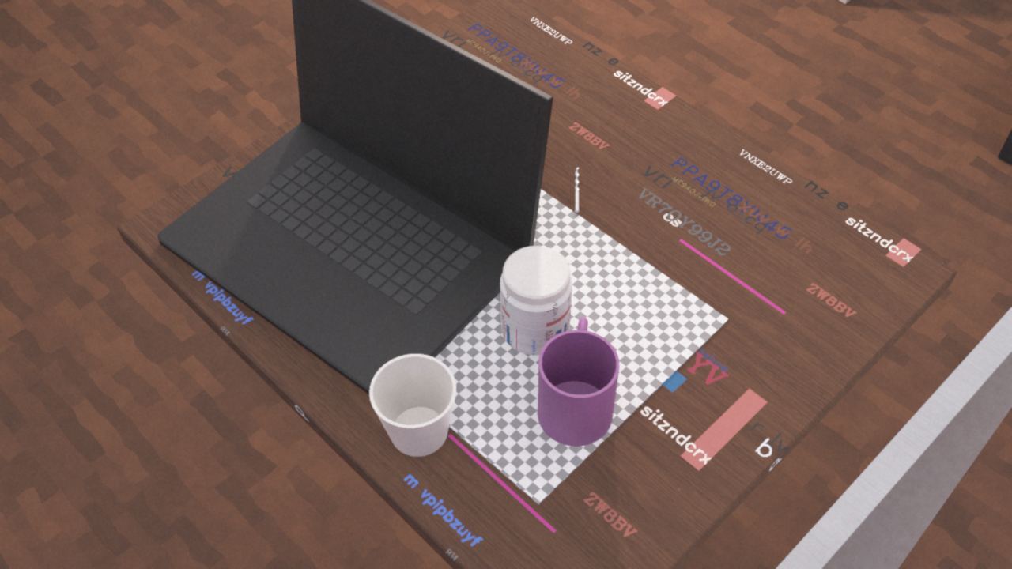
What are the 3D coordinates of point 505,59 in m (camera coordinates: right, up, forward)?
(-0.001, 0.297, 1.418)

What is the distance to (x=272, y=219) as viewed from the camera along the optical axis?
4.045ft

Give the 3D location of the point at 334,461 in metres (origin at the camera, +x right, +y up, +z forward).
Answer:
(-0.304, -0.313, 1.903)

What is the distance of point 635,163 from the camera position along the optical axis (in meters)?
1.300

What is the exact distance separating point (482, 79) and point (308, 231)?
285 mm

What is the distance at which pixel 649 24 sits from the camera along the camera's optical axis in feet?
8.608

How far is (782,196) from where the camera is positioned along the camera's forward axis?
126.5 centimetres

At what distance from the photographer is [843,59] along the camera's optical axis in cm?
253.8

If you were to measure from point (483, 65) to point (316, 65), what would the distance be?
0.267 meters

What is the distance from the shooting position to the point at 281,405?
197.3 cm

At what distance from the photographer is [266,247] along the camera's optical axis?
120.7 cm

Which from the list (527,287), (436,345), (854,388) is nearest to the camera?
(527,287)

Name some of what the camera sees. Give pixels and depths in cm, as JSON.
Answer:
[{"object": "laptop", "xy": [377, 193], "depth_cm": 125.5}, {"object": "jar", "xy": [534, 298], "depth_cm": 104.9}]

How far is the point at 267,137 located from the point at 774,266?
63.3 cm

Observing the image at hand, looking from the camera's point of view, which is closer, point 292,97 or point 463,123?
point 463,123

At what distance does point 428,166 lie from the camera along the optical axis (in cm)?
121.6

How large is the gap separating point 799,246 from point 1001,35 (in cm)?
170.8

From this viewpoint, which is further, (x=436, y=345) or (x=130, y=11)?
(x=130, y=11)
